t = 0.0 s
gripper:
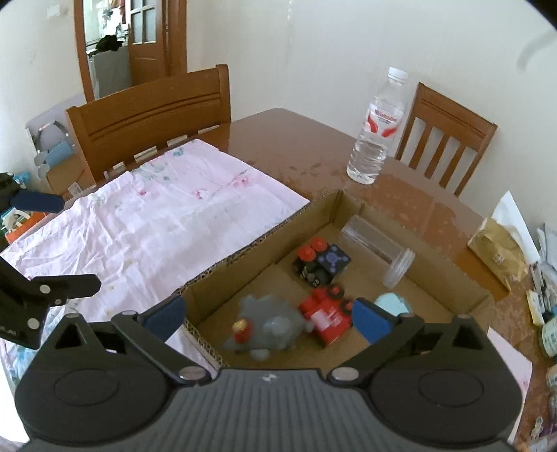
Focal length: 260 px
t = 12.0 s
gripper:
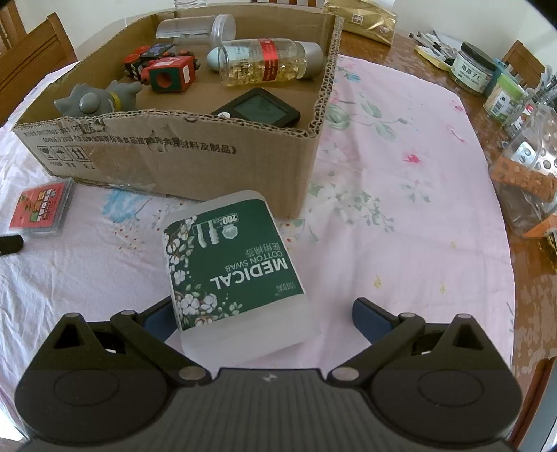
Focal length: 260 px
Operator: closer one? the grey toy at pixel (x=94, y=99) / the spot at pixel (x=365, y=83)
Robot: The grey toy at pixel (x=94, y=99).
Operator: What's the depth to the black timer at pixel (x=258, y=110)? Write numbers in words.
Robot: Eighteen centimetres.
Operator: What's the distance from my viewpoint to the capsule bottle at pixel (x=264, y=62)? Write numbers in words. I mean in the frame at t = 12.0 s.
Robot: Eighteen centimetres.
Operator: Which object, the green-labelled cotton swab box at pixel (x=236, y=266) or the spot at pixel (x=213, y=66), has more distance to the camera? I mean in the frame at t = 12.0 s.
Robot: The spot at pixel (x=213, y=66).
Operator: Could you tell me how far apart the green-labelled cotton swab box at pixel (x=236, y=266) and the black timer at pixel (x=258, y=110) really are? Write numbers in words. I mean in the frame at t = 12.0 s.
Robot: Thirteen centimetres.
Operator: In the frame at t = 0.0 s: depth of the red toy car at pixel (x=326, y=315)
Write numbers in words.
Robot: Twenty-two centimetres.
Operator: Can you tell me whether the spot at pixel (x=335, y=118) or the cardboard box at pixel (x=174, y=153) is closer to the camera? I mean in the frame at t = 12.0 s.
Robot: The cardboard box at pixel (x=174, y=153).
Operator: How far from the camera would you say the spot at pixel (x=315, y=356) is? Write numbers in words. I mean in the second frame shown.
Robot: Fourteen centimetres.
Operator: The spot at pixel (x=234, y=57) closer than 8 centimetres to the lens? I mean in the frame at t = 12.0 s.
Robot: No.
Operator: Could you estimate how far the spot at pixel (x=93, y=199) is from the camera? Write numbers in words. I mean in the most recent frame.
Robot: Eighteen centimetres.
